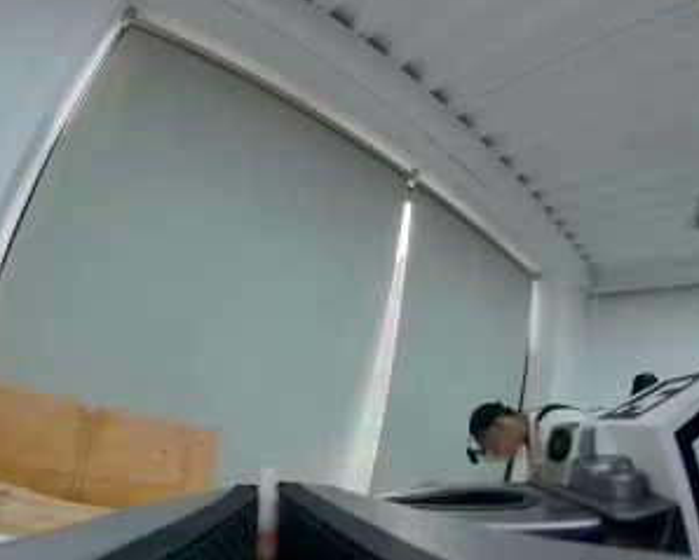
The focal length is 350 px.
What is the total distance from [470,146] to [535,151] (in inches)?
19.74

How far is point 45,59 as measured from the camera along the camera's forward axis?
2.824 feet

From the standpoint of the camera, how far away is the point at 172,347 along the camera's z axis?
3.856ft

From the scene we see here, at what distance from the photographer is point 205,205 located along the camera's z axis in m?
1.358

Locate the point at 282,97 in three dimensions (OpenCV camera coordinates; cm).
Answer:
(-31.3, -94.7, 171.0)

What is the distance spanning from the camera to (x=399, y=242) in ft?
6.790

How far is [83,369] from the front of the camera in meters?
0.956

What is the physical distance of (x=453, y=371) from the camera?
7.201ft

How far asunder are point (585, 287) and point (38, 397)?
4.303 m

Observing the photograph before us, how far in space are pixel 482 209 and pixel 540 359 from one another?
1.356 metres

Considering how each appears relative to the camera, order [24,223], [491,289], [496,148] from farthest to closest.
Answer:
[491,289]
[496,148]
[24,223]

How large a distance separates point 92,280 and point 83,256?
3.62 inches

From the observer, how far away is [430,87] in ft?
6.638

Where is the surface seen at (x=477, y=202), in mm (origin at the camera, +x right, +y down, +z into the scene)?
(900, -544, 2489)

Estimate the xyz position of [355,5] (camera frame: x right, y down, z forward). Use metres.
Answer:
(0.082, -1.389, 1.599)

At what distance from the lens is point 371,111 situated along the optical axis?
74.65 inches

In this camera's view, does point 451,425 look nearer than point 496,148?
Yes

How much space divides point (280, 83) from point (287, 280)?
1.013 m

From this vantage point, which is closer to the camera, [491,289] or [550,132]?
[550,132]

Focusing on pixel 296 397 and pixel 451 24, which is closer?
pixel 296 397

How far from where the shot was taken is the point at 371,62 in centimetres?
176.9

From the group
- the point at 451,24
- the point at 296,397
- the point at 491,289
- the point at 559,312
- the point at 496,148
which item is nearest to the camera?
the point at 296,397

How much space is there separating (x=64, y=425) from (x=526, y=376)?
10.295 feet
